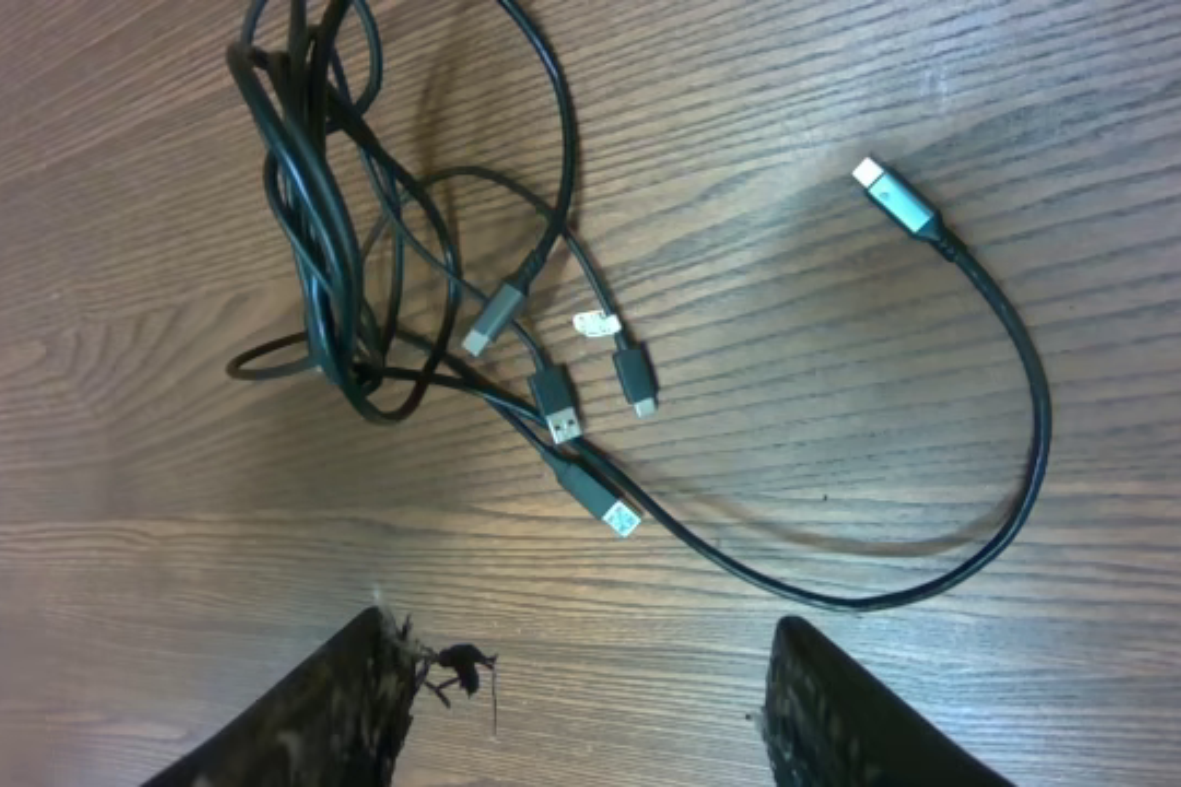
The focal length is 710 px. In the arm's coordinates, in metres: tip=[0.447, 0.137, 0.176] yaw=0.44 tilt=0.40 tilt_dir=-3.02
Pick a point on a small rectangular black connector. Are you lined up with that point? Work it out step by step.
Small rectangular black connector: pixel (550, 383)
Spot straight below the gripper: (789, 346)
Offset right in the image ≈ -0.093 m
Offset up in the image ≈ -0.024 m
Image right, in the arm's axes = (cos(yaw), sin(yaw)) = (cos(0.44), sin(0.44)) = (0.905, 0.426)
Image up, in the arm's axes = (-sin(yaw), cos(yaw)) = (-0.426, 0.905)
Move = offset right × image right + offset up × image up = -0.093 × (0.905, 0.426) + (-0.024) × (-0.426, 0.905) = (-0.074, -0.061) m
Target = tip + move = (0.447, 0.137) + (-0.074, -0.061) = (0.373, 0.076) m
Distance to move = √((-0.074)² + (-0.061)²) = 0.096 m
Lined up (within 0.02 m)? 0.096 ≥ 0.02, so no
